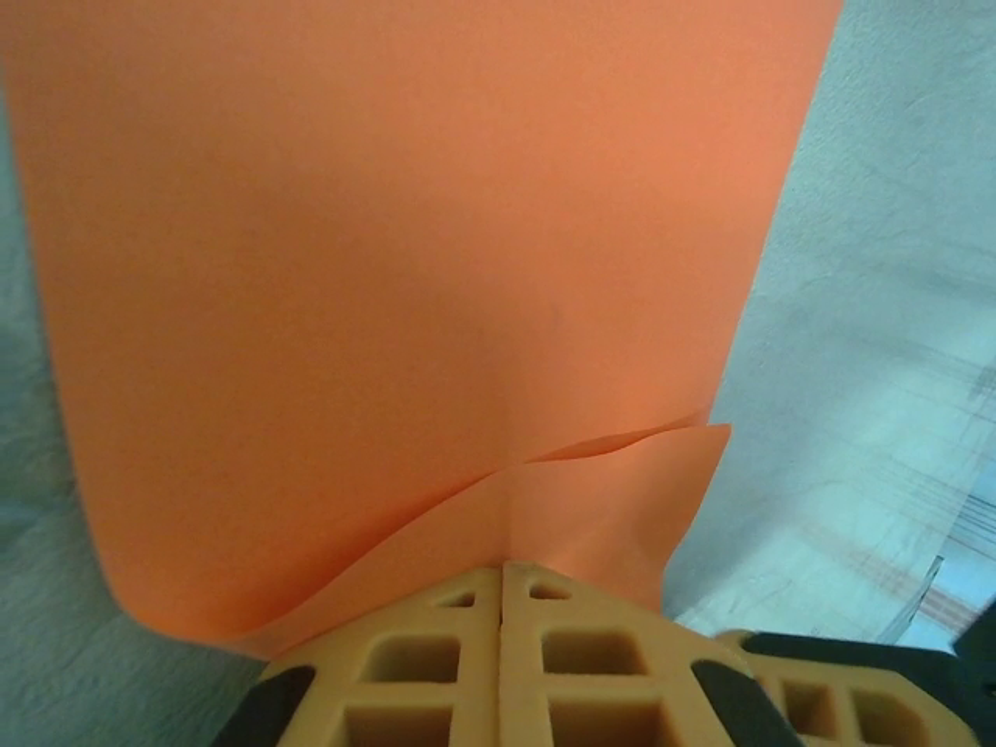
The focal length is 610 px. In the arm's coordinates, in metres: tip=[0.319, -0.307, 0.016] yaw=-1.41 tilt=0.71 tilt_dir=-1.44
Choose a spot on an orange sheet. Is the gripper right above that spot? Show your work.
Orange sheet: at (405, 280)
Going straight down, the gripper lands at: (494, 589)
Gap right in the picture: about -0.014 m
Gap up in the picture: about 0.053 m
Picture right, in the arm's axes = (cos(yaw), sin(yaw)) = (cos(-1.41), sin(-1.41)) = (0.160, -0.987)
Picture up, in the arm's axes = (-sin(yaw), cos(yaw)) = (0.987, 0.160)
Move = gap right * picture right + gap up * picture up = -0.014 * (0.160, -0.987) + 0.053 * (0.987, 0.160) = (0.050, 0.022) m
New position = tip + move = (0.319, -0.307) + (0.050, 0.022) = (0.369, -0.285) m
Distance to move = sqrt(0.050^2 + 0.022^2) = 0.055 m
Lined up (within 0.02 m)? 0.055 >= 0.02, so no
